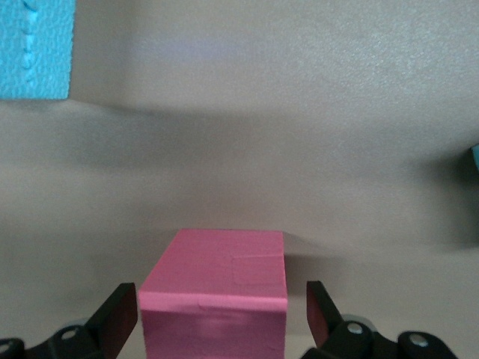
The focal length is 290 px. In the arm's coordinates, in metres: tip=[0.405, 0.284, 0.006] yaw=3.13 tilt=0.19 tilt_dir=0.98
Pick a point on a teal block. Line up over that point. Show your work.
Teal block: pixel (35, 26)
Spot straight below the gripper: (225, 274)
Gap right in the image ≈ -0.076 m
Gap up in the image ≈ 0.133 m
Image right, in the arm's axes = (cos(yaw), sin(yaw)) = (cos(3.13), sin(3.13)) = (-1.000, 0.012)
Image up, in the arm's axes = (-sin(yaw), cos(yaw)) = (-0.012, -1.000)
Move = gap right · image right + gap up · image up = -0.076 · (-1.000, 0.012) + 0.133 · (-0.012, -1.000) = (0.074, -0.134) m
Target = tip + move = (0.405, 0.284) + (0.074, -0.134) = (0.479, 0.150) m
Distance to move = √(0.074² + (-0.134)²) = 0.153 m
Lined up to begin with (within 0.02 m)? 0.153 ≥ 0.02, so no
